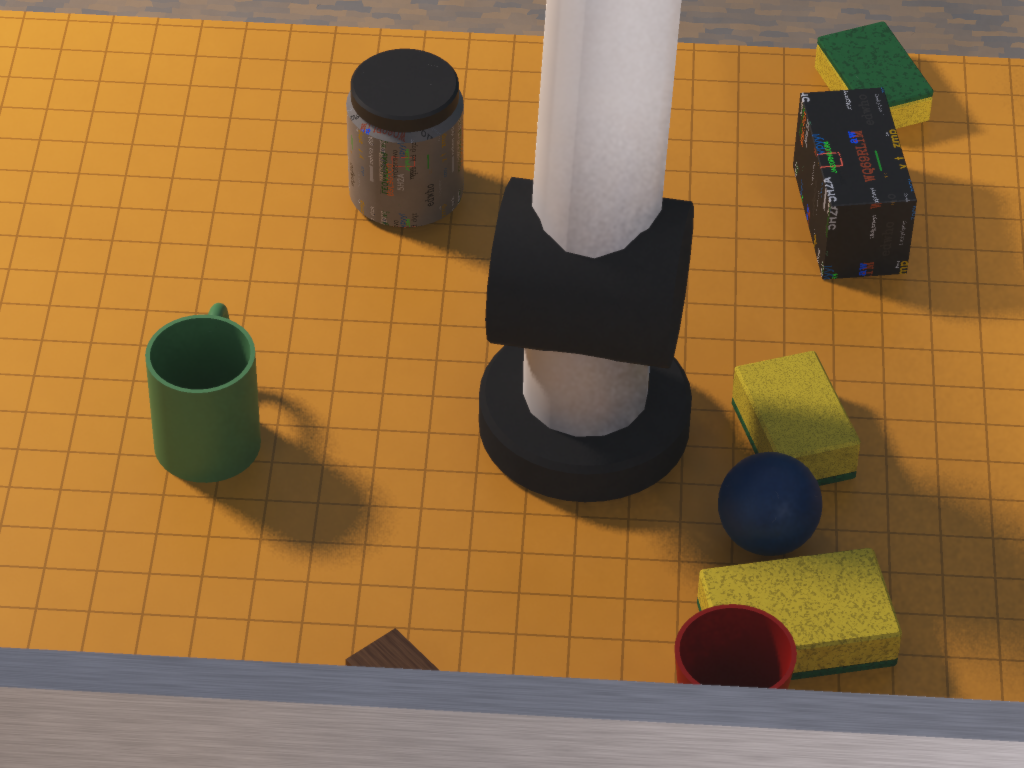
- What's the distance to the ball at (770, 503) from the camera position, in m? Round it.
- 2.0 metres
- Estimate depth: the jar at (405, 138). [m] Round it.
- 2.2 metres
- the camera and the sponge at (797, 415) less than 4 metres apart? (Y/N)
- Y
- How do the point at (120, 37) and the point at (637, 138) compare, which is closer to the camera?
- The point at (637, 138)
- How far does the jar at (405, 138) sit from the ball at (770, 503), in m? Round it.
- 0.4 metres
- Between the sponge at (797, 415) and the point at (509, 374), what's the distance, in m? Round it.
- 0.2 metres
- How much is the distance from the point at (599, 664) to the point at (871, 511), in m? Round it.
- 0.2 metres
